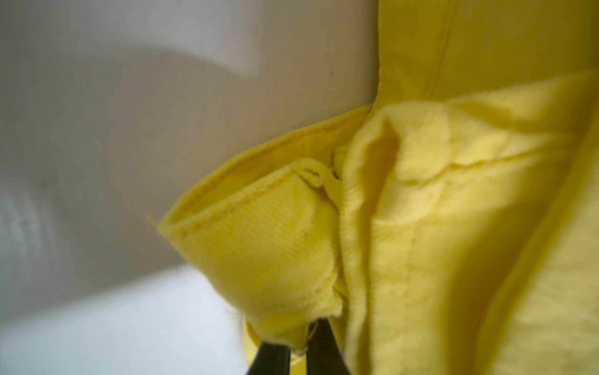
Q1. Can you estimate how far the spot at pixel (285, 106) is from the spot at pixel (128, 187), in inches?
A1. Somewhere around 2.4 in.

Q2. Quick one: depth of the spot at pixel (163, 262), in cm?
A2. I'd say 8.4 cm.

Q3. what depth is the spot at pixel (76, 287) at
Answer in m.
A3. Its depth is about 0.070 m.

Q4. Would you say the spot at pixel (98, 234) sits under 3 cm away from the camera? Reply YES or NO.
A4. NO

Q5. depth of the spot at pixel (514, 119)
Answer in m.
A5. The camera is 0.054 m from the spot at pixel (514, 119).

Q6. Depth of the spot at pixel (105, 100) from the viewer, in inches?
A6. Roughly 2.2 in from the viewpoint.

